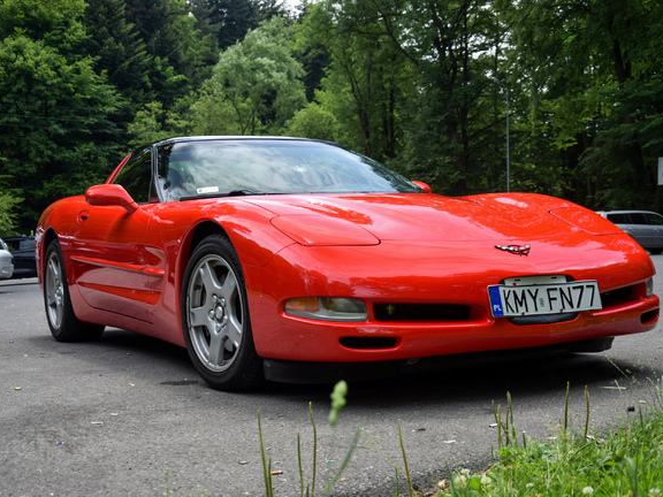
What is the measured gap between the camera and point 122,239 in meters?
4.64

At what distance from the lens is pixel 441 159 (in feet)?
109

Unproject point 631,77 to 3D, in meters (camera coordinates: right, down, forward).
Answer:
(10.26, -5.85, 27.60)

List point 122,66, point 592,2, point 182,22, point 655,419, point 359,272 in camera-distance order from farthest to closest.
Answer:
point 182,22 > point 122,66 > point 592,2 > point 359,272 > point 655,419

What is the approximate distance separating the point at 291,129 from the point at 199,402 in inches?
1887

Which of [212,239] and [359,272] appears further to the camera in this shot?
[212,239]

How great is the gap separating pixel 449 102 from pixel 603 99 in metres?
8.04

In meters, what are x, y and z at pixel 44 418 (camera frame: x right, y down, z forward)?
(-1.14, 0.67, 3.15)

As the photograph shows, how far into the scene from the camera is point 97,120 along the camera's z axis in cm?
4565

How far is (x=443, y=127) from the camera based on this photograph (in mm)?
33774

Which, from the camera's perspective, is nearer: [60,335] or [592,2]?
[60,335]

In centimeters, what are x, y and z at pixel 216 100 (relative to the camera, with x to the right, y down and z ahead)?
(-742, -958, 5175)

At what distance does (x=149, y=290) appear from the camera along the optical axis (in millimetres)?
4300

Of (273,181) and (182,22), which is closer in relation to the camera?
(273,181)

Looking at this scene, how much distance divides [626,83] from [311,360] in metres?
24.4

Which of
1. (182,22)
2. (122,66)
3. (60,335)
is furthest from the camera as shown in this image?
(182,22)

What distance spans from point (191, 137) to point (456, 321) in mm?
2565

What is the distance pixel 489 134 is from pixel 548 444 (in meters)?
34.2

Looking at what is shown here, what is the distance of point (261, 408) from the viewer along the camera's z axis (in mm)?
3242

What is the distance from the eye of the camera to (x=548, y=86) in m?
27.5

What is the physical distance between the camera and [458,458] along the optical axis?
2437mm

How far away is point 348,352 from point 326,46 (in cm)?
3747

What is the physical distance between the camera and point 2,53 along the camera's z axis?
41460mm
